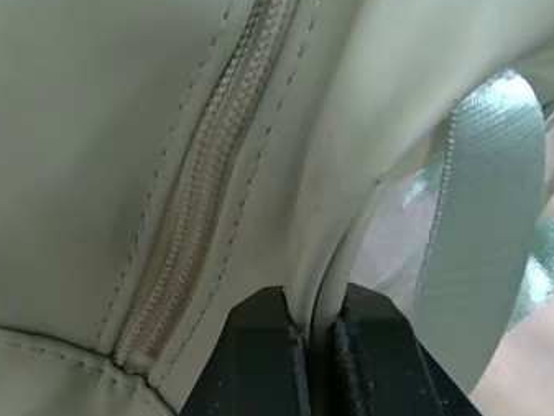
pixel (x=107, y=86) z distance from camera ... 10.5 centimeters
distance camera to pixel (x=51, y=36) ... 10.5 centimeters
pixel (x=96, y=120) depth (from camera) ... 10.6 centimeters
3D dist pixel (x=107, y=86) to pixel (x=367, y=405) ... 6.7 centimeters
